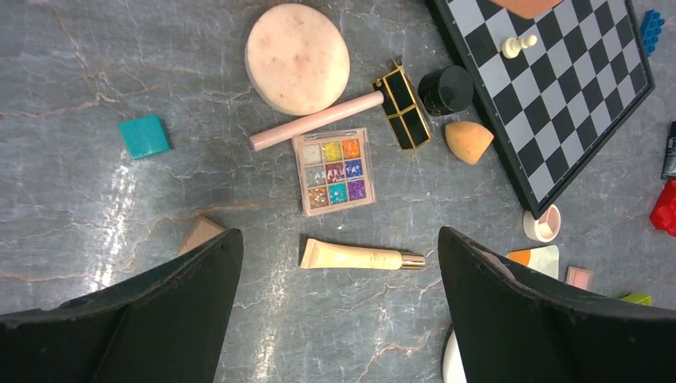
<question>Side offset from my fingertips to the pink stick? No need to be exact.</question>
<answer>20 mm to the left</answer>
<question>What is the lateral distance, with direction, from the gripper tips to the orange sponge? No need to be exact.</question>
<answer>128 mm to the right</answer>
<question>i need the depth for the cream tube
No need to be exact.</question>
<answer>~317 mm</answer>
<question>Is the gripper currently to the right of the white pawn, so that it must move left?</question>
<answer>nope</answer>
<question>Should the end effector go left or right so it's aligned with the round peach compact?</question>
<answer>left</answer>
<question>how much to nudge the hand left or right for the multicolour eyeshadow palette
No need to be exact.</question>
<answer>6 mm to the left</answer>
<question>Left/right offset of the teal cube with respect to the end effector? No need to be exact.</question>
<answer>131 mm to the left</answer>
